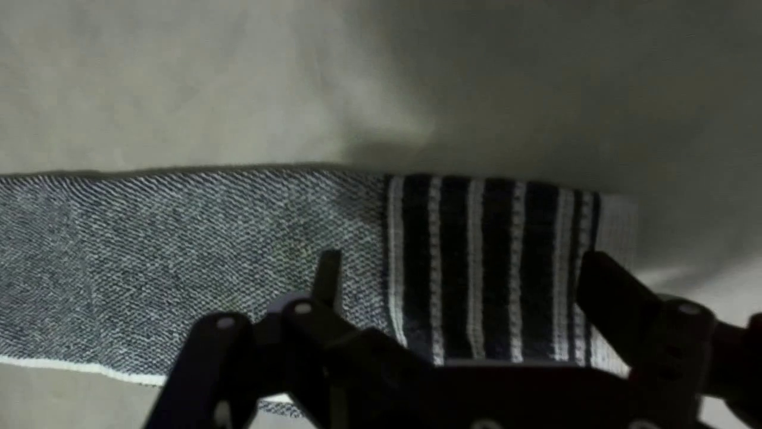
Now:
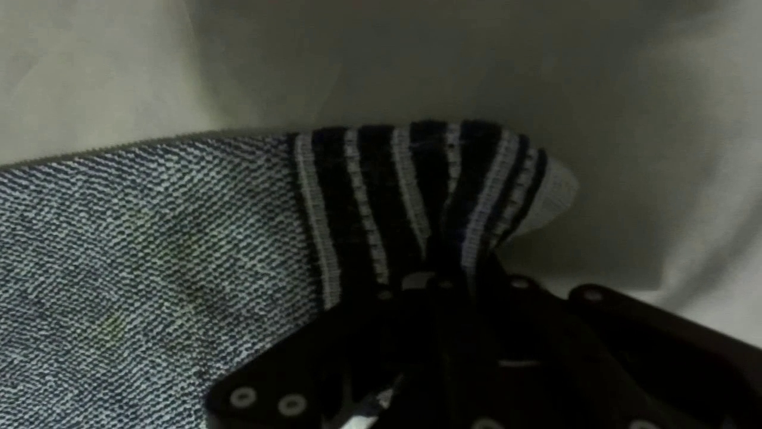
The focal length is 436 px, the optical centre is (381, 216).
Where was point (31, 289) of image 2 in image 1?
[171, 266]
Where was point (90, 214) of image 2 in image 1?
[226, 216]
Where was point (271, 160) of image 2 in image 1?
[369, 193]
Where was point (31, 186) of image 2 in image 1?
[184, 189]
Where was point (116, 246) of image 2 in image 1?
[242, 243]
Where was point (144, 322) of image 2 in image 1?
[256, 303]
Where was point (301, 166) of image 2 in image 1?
[391, 201]
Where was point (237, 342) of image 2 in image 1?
hidden
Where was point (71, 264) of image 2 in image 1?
[205, 251]
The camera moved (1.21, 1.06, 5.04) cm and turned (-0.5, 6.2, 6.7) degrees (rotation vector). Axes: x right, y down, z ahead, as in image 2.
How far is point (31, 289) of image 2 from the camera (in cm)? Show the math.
Same point in image 1: (171, 266)
Lens distortion: small
Without the rotation = (171, 266) rotated by (0.5, -6.2, -6.7) degrees = (118, 293)
Disparity in x = 118 - 31 = 87 px
Pixels from centre = 118 - 381 = -263 px
Depth = (focal length * move right - pixels from centre * move ahead) / disparity = (436 * 1.21 - (-263) * 5.04) / 87 = (527.56 - (-1325.52)) / 87 = 1853.08 / 87 = 21.3 cm
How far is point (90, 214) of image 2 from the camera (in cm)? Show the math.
Same point in image 1: (226, 216)
Lens distortion: small
Without the rotation = (226, 216) rotated by (0.5, -6.2, -6.7) degrees = (172, 234)
Disparity in x = 172 - 90 = 82 px
Pixels from centre = 172 - 381 = -209 px
Depth = (focal length * move right - pixels from centre * move ahead) / disparity = (436 * 1.21 - (-209) * 5.04) / 82 = (527.56 - (-1053.36)) / 82 = 1580.92 / 82 = 19.3 cm
